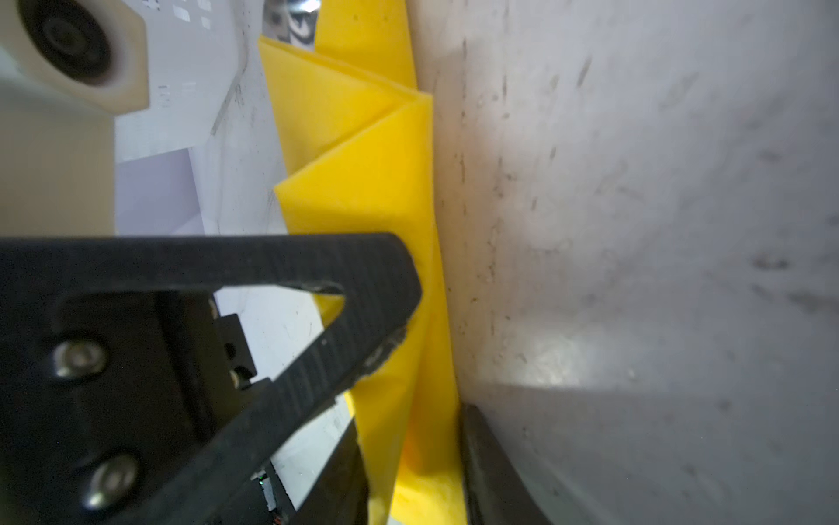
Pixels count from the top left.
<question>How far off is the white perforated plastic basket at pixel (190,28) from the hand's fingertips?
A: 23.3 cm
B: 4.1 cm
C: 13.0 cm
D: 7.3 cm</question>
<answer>A</answer>
